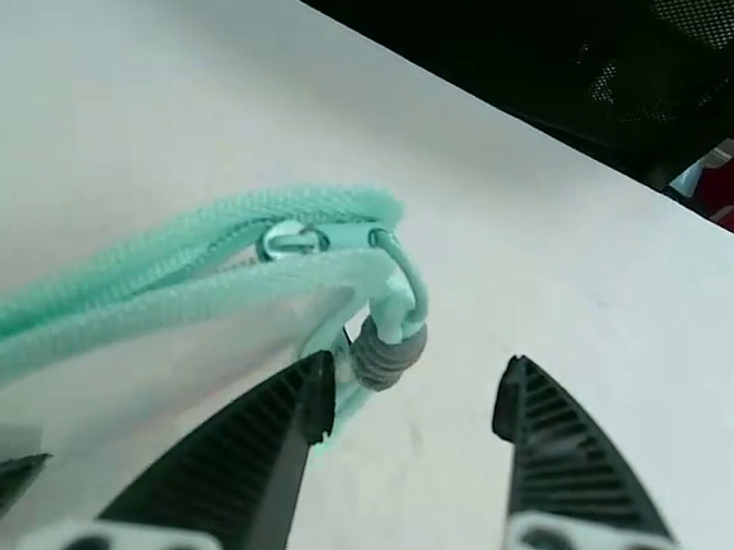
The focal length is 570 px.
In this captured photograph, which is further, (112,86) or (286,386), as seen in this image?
(112,86)

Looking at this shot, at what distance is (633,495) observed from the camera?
88mm

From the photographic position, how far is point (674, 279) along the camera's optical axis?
39.7cm

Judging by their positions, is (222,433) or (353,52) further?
(353,52)

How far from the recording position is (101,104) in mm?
346

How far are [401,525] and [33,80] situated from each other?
0.330m

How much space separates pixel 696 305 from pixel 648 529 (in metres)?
0.359

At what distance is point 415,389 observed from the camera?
30.9 centimetres

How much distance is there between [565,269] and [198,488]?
32.8 centimetres

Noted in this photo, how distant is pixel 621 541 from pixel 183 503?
0.203ft

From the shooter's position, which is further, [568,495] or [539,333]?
[539,333]

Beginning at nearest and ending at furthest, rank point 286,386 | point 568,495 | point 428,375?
point 568,495 → point 286,386 → point 428,375

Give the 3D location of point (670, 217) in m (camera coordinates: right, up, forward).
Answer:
(0.220, 0.042, 0.426)

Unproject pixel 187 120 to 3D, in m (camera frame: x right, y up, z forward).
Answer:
(-0.113, 0.097, 0.356)

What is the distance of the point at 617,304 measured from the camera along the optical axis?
14.64 inches

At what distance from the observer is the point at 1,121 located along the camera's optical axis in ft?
1.059

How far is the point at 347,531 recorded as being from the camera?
271mm

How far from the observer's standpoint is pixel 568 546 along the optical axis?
0.077m

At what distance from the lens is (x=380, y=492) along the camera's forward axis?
28.2cm

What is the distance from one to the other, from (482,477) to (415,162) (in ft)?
0.668

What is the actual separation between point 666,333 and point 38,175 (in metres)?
0.387

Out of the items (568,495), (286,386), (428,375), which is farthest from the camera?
(428,375)

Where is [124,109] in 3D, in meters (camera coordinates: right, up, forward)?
(-0.149, 0.102, 0.348)
